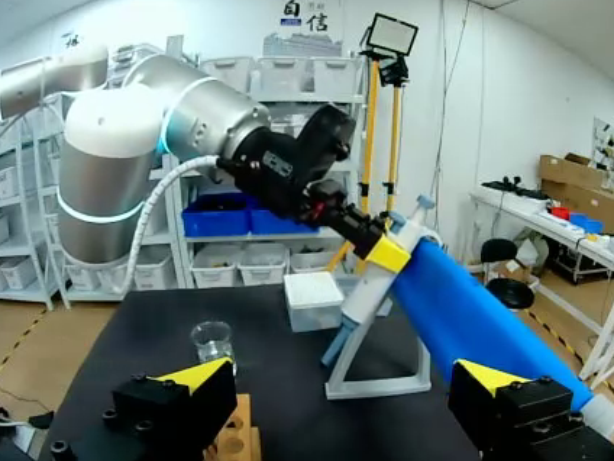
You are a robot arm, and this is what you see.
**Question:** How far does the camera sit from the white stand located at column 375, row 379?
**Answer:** 440 mm

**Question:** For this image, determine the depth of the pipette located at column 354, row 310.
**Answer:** 310 mm

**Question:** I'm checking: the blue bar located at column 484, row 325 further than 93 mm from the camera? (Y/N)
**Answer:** Y

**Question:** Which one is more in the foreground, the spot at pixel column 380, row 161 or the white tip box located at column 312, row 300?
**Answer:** the white tip box located at column 312, row 300

